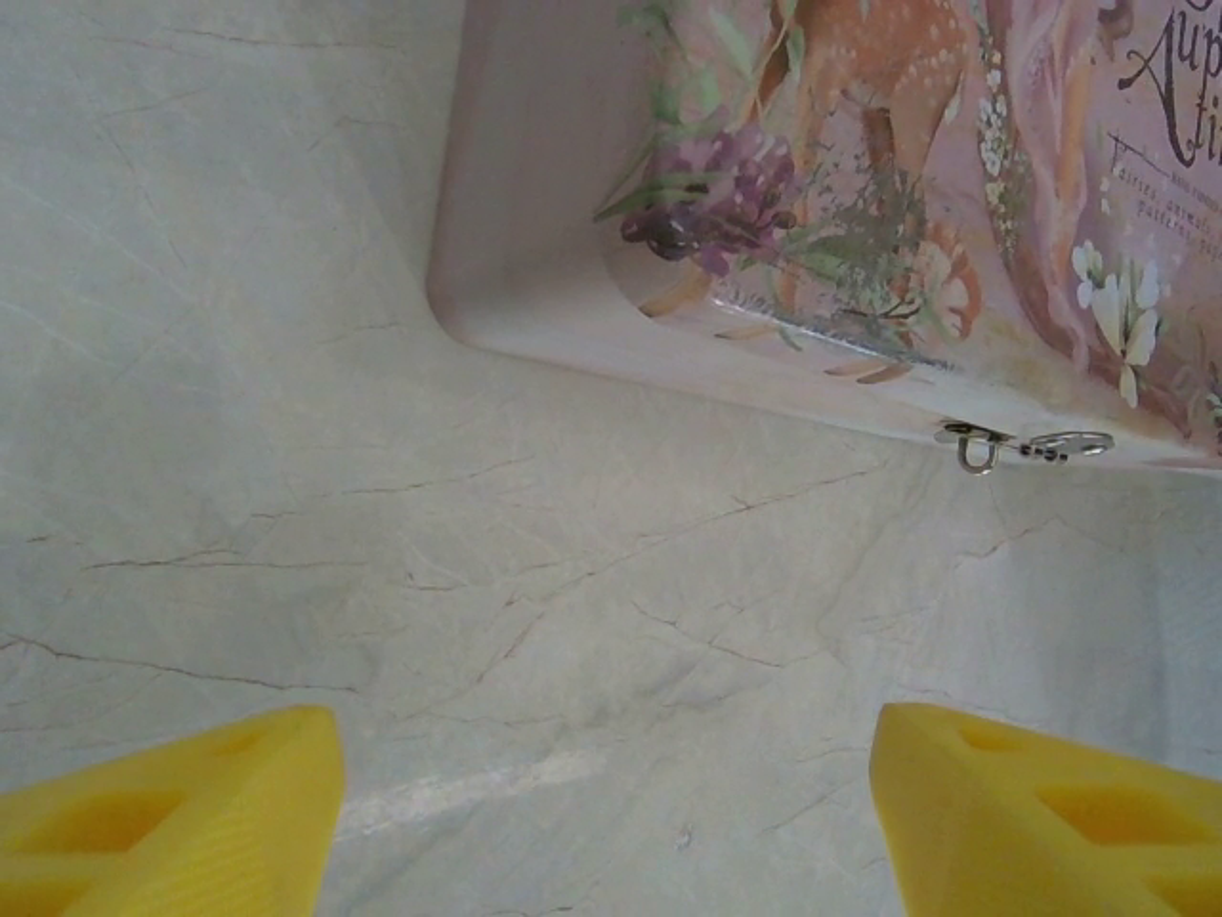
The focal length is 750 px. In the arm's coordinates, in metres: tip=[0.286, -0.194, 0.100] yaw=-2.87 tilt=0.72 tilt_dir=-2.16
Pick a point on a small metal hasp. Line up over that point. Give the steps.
Small metal hasp: pixel (1022, 446)
Going straight down, the gripper lands at: (392, 622)
Error right in the image ~ 0.117 m
Error up in the image ~ 0.037 m
Image right, in the arm's axes = (cos(yaw), sin(yaw)) = (cos(-2.87), sin(-2.87)) = (-0.963, -0.268)
Image up, in the arm's axes = (-sin(yaw), cos(yaw)) = (0.268, -0.963)
Move = error right * image right + error up * image up = 0.117 * (-0.963, -0.268) + 0.037 * (0.268, -0.963) = (-0.103, -0.067) m
New position = tip + move = (0.286, -0.194) + (-0.103, -0.067) = (0.183, -0.261) m
Length of the move = sqrt((-0.103)**2 + (-0.067)**2) = 0.123 m
Lined up before the move (within 0.02 m)? 0.123 >= 0.02, so no
